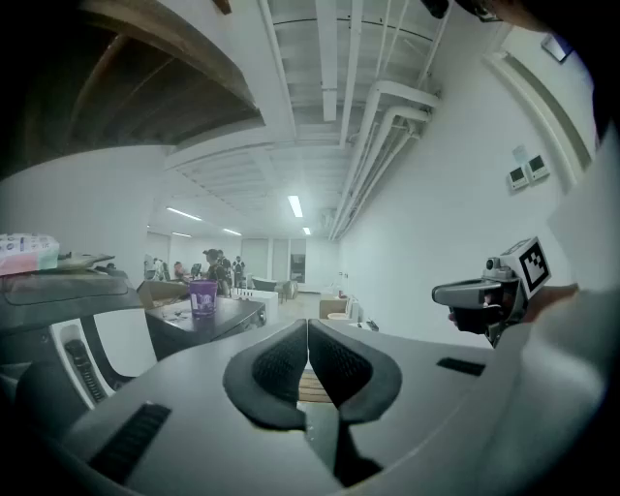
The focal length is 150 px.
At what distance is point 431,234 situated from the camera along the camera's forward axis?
93.0 centimetres

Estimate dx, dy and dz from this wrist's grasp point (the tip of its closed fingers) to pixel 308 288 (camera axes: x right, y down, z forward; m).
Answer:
(0.098, 1.232, 4.613)

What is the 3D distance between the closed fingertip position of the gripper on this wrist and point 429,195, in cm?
135.4

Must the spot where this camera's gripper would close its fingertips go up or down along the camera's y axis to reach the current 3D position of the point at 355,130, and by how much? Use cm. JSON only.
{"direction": "up", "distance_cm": 120.5}

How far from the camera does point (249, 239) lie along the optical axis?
4.826m

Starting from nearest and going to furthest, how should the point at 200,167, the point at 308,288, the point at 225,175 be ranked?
the point at 200,167 < the point at 225,175 < the point at 308,288

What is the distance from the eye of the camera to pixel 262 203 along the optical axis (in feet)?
11.385

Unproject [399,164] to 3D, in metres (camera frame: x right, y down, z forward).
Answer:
(1.031, -0.934, 1.305)

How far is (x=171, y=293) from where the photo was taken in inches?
41.30

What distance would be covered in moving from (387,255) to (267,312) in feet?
8.863

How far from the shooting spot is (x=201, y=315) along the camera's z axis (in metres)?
0.638

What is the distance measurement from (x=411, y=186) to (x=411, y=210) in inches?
9.25

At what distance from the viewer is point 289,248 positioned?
4787 mm

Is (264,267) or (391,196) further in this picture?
(264,267)

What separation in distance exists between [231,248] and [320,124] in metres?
4.283

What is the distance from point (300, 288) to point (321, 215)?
2.428 metres

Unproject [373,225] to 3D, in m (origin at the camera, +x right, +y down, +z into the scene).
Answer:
(1.107, -0.393, 2.233)

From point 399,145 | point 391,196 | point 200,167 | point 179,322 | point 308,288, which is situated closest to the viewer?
point 179,322

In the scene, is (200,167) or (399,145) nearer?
(399,145)

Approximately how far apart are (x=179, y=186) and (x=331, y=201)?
3.279 meters

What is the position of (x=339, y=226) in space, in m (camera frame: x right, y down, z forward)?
(0.908, -0.616, 3.794)

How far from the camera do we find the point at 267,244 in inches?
188.90

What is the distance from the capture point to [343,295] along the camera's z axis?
3354mm

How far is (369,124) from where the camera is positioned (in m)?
0.895

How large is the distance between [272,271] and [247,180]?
3099 millimetres

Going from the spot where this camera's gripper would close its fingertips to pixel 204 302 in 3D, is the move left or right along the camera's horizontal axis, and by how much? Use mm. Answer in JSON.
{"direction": "left", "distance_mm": 543}

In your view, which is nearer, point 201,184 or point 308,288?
point 201,184
